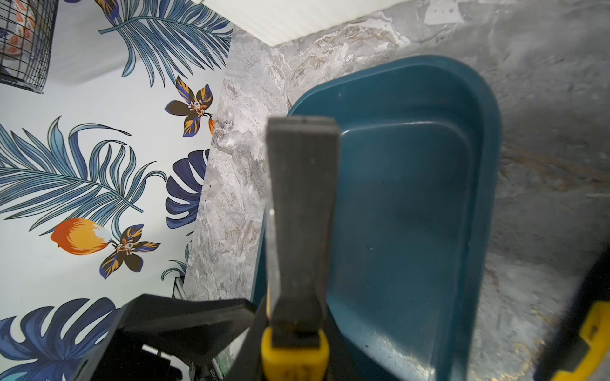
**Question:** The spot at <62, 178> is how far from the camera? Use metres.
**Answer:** Its depth is about 0.41 metres.

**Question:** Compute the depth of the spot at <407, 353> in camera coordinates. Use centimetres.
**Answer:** It's 16 centimetres away.

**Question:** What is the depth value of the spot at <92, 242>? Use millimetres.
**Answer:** Roughly 450 millimetres from the viewpoint.

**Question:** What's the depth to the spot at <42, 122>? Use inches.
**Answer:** Estimated at 15 inches.

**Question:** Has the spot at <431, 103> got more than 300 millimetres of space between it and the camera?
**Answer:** no

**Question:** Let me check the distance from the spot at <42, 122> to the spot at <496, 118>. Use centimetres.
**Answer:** It's about 62 centimetres.

